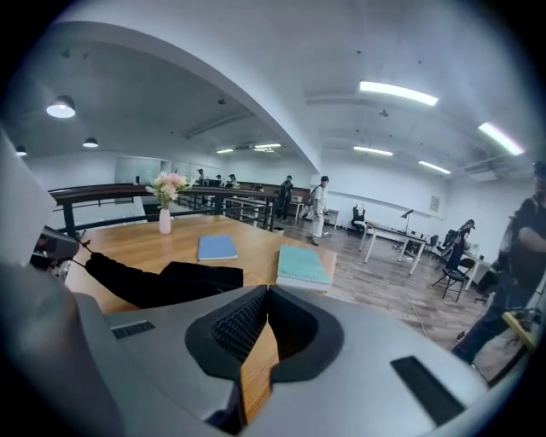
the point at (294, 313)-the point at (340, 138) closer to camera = The point at (294, 313).
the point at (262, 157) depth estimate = 5.3 m.
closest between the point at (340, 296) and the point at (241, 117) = The point at (340, 296).
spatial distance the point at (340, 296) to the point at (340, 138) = 4.3 m.
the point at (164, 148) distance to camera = 3.6 m.
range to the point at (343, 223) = 4.4 m.
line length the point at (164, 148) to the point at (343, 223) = 7.3 m.
